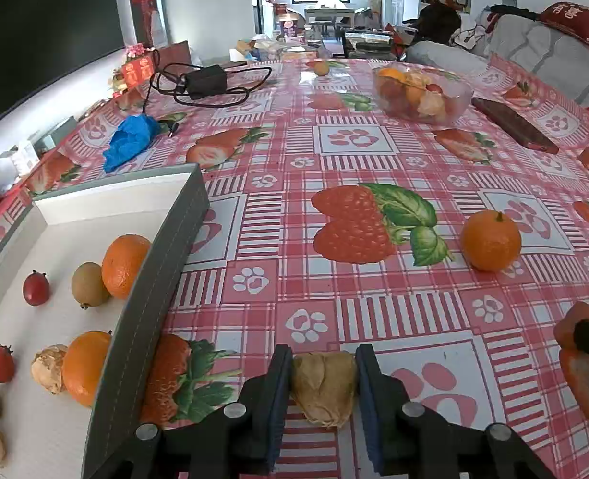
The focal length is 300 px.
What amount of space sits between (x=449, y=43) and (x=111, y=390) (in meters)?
2.988

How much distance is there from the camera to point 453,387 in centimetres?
10.3

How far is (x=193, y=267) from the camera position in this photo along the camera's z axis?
169 mm

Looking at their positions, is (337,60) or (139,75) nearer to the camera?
(337,60)

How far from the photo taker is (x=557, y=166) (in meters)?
0.246

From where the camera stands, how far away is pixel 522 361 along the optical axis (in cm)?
10.4

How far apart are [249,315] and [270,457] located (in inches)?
3.39

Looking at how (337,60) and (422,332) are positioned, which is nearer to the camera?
(422,332)

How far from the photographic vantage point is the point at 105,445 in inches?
2.95

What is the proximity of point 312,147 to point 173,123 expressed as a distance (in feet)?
0.615

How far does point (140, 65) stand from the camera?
1841 millimetres

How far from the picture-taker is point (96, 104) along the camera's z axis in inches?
74.11

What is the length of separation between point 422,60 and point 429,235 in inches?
95.11

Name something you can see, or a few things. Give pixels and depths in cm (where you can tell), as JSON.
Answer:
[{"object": "tan peeled fruit segment", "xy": [324, 387], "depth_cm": 9.3}, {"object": "blue glove", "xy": [130, 141], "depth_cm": 31.5}, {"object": "red phone", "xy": [513, 125], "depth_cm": 30.5}, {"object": "white tray", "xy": [42, 212]}, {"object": "kiwi-like fruit", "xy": [89, 284], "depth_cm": 13.7}, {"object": "loose orange", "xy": [491, 239], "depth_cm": 13.1}]

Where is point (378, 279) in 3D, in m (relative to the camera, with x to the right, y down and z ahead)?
(0.044, 0.021, 0.150)

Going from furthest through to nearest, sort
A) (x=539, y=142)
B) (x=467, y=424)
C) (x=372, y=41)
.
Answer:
(x=372, y=41), (x=539, y=142), (x=467, y=424)

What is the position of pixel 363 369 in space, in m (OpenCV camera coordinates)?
(0.023, 0.044, 0.091)

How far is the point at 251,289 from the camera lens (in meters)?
0.153
